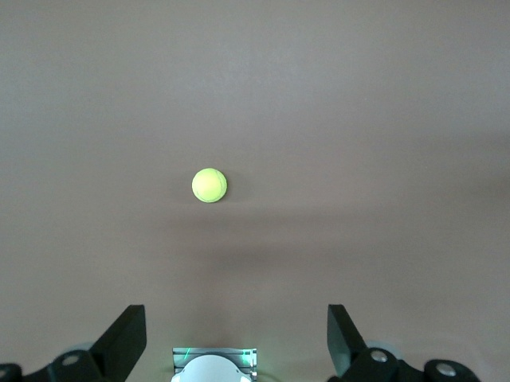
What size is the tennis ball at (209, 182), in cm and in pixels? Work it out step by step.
True size ~ 6.6 cm
Endpoints: (209, 168), (209, 202)
Size in the image = 202 - 168 = 34 px
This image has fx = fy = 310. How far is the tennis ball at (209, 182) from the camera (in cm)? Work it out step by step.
Depth = focal length * true size / size in the image = 310 * 6.6 / 34 = 60.2 cm
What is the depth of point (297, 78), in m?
0.588
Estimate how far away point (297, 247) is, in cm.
65.5
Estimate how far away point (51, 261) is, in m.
0.669
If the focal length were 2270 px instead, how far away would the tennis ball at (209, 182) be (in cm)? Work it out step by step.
Depth = focal length * true size / size in the image = 2270 * 6.6 / 34 = 440.6 cm
